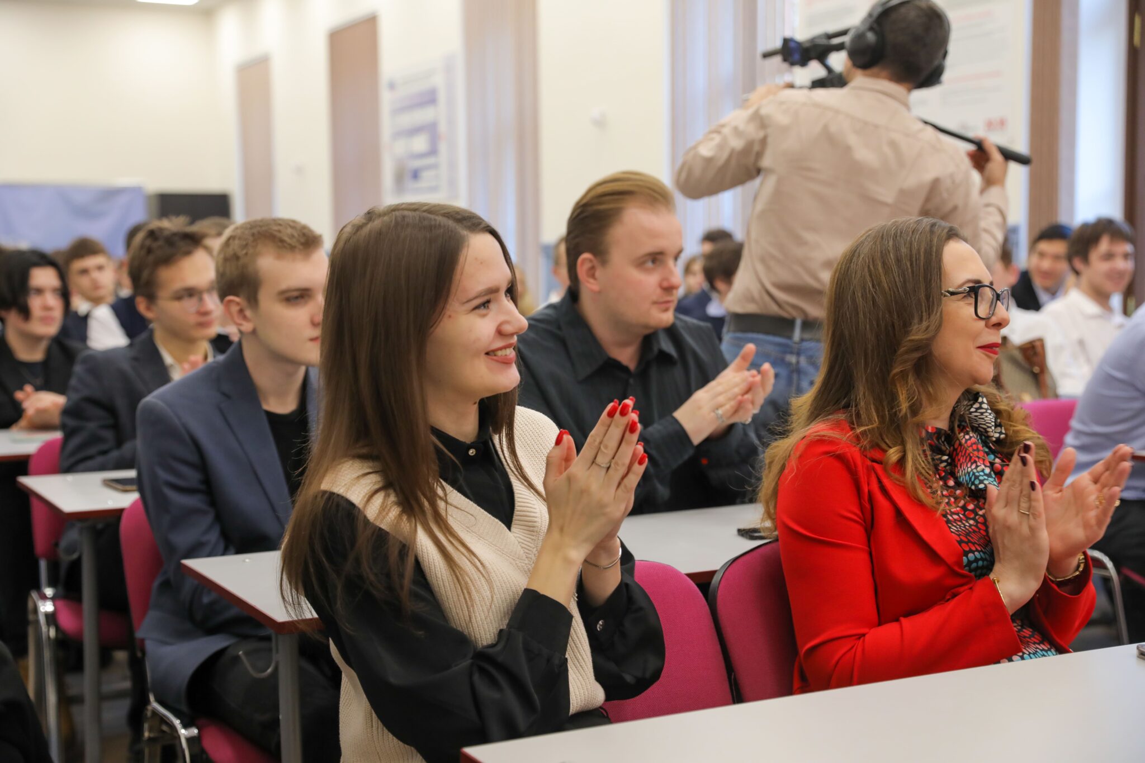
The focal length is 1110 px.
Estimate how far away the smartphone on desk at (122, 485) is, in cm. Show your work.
Edge pixels: (102, 484), (137, 482)
Real size ≈ 8.3 cm
Size in the image = √((137 - 102)² + (484 - 482)²) = 35 px
Distance from the camera = focal length × real size / size in the image = 1110 × 8.3 / 35 = 263.2 cm
